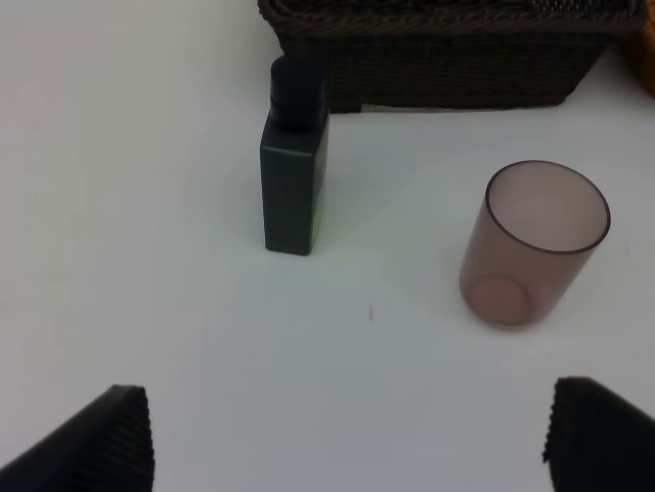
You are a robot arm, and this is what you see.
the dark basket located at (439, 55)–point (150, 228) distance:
26cm
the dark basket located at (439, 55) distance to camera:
49cm
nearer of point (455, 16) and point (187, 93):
point (455, 16)
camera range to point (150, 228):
46cm
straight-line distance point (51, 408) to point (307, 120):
23cm
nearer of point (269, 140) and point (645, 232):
point (269, 140)
